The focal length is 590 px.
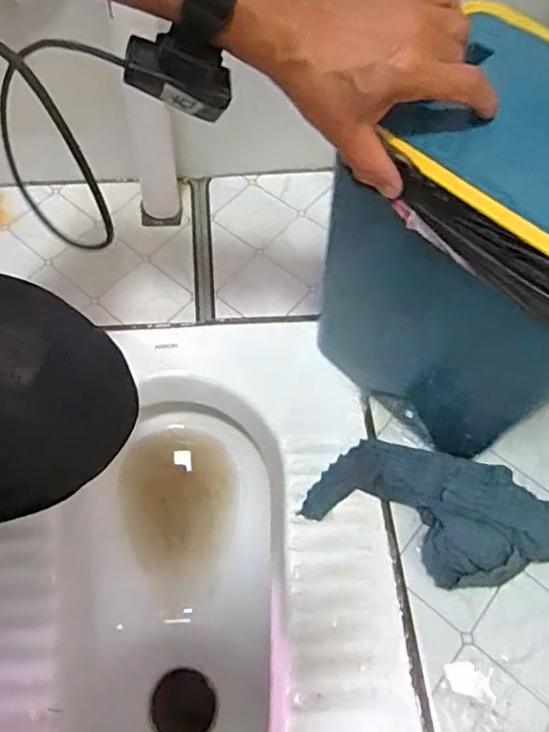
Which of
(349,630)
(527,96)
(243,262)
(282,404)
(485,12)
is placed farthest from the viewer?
(243,262)

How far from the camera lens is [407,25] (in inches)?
14.04

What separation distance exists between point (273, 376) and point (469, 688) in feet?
1.171

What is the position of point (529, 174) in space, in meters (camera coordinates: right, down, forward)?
(0.162, -0.123, 0.388)

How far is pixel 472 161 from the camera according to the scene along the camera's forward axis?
0.394m

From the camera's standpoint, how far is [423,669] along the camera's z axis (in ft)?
1.831

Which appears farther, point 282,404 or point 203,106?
point 282,404

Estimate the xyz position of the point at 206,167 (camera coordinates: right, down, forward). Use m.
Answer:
(-0.098, -0.278, 0.807)

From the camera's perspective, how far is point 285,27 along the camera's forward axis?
0.344 meters

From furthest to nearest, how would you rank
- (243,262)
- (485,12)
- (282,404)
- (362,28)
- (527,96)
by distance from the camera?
(243,262) → (282,404) → (485,12) → (527,96) → (362,28)

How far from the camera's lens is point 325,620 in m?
0.579

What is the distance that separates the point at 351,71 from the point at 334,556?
447mm

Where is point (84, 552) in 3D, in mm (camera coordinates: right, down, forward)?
(-189, 183, 574)

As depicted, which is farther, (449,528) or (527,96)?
(449,528)

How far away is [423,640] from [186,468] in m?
0.334

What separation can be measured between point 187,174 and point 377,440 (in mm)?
452

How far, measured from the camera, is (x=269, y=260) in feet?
2.499

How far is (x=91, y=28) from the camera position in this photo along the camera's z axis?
59.7 cm

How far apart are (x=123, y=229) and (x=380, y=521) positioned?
19.01 inches

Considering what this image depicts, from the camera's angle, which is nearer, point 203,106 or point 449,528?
point 203,106

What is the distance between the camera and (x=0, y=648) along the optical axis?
0.545 meters

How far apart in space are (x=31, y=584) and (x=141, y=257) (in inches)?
16.01

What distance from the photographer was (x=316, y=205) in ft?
2.641
